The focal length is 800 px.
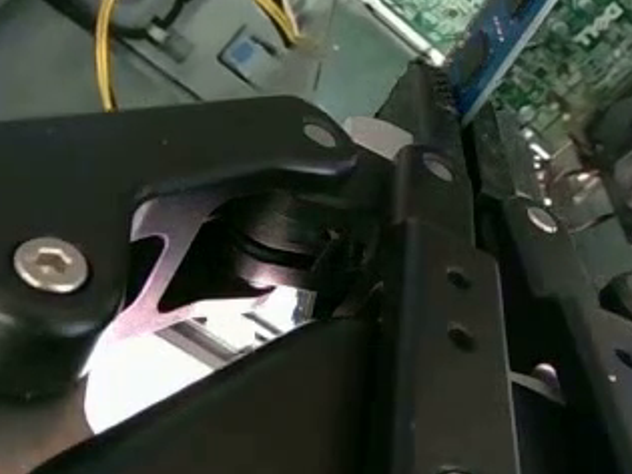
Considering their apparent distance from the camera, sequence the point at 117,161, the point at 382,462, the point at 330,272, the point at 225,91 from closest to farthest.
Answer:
the point at 382,462 → the point at 117,161 → the point at 330,272 → the point at 225,91

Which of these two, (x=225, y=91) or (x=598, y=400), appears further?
(x=225, y=91)

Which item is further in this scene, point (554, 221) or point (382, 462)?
point (554, 221)

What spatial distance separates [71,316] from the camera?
0.074m

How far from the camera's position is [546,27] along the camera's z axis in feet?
1.235

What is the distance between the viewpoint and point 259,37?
1.338 ft

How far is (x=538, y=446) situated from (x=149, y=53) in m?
0.368

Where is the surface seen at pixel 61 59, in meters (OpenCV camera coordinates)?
(-0.117, -0.082, 0.371)

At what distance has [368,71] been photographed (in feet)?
1.091

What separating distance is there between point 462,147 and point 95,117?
6.5 centimetres

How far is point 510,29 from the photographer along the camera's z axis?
0.155 metres

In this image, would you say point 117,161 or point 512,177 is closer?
point 117,161

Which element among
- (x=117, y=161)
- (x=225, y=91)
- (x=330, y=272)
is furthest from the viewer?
(x=225, y=91)

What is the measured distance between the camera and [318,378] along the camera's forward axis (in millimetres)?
83

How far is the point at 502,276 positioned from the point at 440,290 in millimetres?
25

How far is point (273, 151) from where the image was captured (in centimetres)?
10.9

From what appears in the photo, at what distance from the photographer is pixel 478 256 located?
0.102 m

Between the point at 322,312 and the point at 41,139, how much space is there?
46mm

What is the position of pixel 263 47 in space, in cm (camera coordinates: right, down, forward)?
(-2.7, -9.8, 40.8)

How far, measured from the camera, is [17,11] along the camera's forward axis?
374 mm

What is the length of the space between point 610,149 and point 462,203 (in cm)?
24.3

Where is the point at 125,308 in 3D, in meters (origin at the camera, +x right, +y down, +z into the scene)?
(-0.022, 0.008, 0.097)
